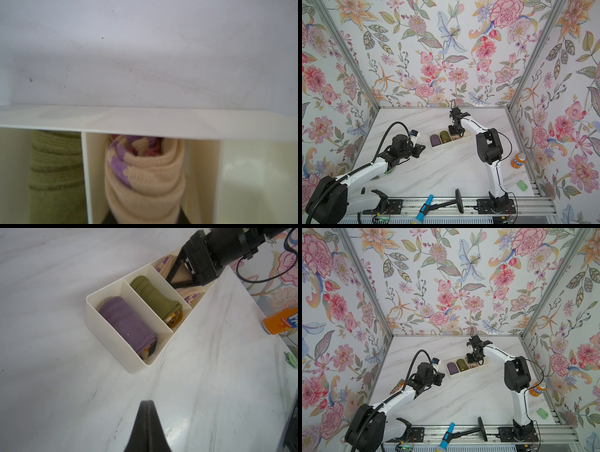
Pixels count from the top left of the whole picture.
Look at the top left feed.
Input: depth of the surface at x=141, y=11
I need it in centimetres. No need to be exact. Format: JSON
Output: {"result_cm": 11}
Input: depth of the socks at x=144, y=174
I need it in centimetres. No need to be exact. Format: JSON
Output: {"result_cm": 6}
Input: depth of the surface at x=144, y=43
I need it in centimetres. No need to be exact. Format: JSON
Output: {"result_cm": 12}
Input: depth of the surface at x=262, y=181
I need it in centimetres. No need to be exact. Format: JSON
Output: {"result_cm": 13}
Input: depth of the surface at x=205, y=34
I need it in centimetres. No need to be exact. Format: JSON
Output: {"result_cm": 11}
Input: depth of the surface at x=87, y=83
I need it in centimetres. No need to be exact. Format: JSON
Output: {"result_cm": 13}
